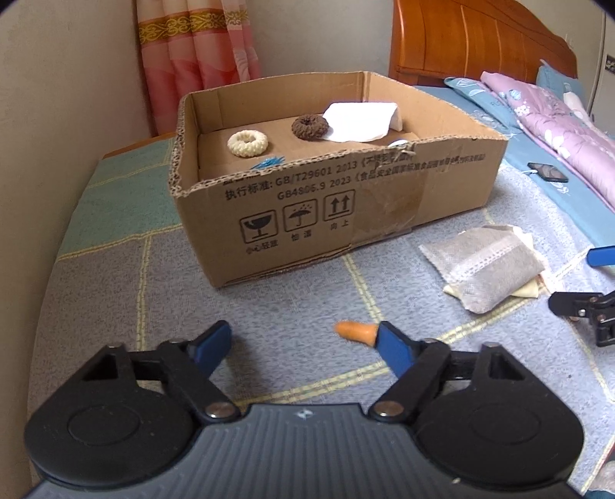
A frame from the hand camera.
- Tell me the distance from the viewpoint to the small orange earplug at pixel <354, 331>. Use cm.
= 15.5
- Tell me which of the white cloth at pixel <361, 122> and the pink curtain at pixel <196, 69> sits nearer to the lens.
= white cloth
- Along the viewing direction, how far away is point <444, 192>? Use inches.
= 7.8
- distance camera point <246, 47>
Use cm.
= 69.6
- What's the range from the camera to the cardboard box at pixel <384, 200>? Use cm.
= 17.9
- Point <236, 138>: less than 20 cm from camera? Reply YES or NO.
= NO
